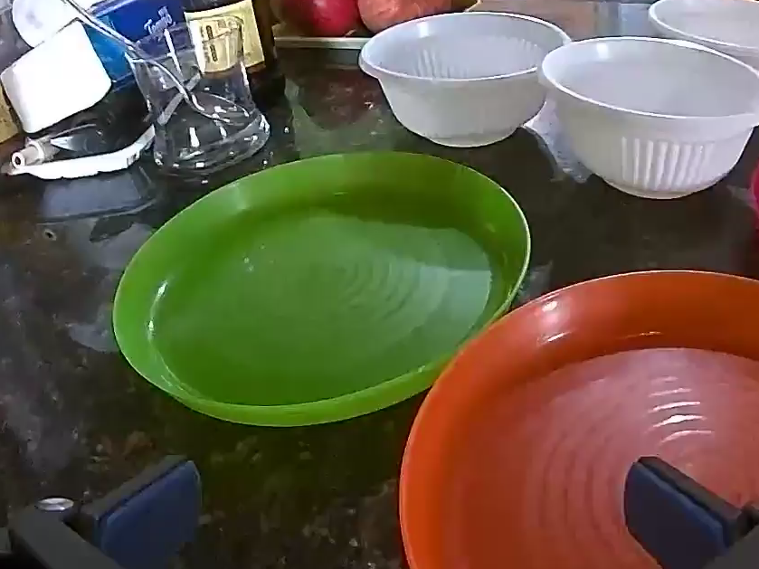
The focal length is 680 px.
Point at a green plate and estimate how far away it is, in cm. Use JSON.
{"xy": [321, 283], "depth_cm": 30.1}
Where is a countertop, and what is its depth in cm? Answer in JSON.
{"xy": [32, 369], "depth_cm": 28.2}
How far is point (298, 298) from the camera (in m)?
0.29
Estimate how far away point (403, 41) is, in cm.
41.2
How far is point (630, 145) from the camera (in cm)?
29.1
